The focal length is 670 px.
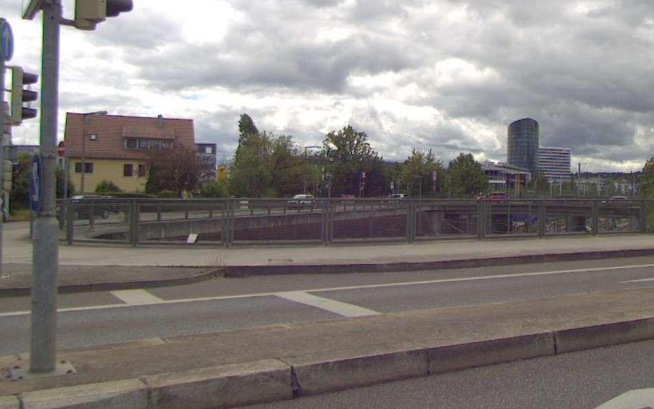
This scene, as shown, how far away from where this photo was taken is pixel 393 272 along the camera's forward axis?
12379 mm

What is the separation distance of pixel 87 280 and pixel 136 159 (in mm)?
68202

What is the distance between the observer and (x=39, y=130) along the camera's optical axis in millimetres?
4590

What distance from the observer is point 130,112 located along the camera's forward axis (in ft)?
261

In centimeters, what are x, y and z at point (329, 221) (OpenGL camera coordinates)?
(9, -40, -1595)

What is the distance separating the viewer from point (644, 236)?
60.4ft

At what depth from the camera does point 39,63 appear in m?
4.55

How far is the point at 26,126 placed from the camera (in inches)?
179

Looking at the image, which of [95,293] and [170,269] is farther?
[170,269]

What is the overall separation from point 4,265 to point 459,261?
8.52 meters

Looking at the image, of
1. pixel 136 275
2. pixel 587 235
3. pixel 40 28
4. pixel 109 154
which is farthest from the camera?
pixel 109 154

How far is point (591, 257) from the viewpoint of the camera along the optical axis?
586 inches

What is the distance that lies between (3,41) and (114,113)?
71.0 m

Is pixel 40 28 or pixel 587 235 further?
pixel 587 235

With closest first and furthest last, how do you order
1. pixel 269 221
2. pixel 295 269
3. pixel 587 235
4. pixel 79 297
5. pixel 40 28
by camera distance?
pixel 40 28
pixel 79 297
pixel 295 269
pixel 587 235
pixel 269 221

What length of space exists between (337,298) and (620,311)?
3.71 m

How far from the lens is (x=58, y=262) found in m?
12.7

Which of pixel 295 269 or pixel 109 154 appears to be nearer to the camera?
pixel 295 269

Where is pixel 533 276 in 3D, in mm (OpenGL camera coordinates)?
(3497, -1175, -11129)

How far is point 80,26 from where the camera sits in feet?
15.5

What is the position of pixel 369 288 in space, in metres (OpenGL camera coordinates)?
(0.65, -1.21, -10.09)

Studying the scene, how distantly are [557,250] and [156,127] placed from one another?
68172mm

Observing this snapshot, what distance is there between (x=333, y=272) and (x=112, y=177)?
67269 mm
